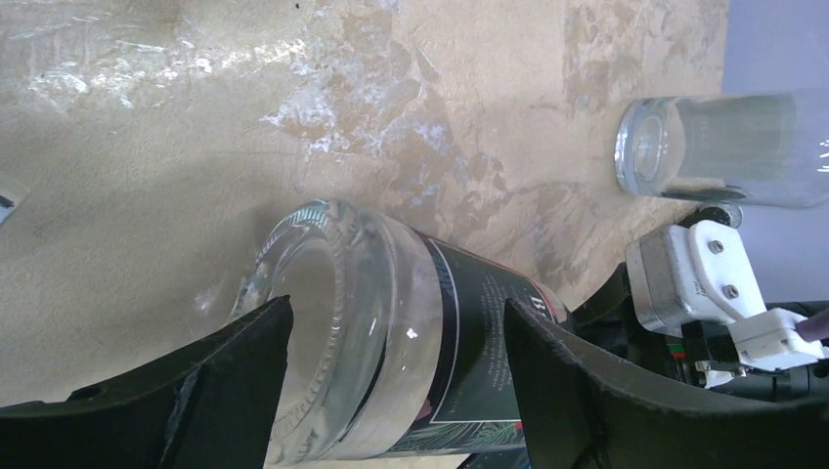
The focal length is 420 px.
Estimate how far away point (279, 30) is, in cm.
17.2
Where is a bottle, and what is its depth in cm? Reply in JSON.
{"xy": [709, 149], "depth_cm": 35.9}
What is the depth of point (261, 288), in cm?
16.6
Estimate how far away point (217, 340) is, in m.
0.103
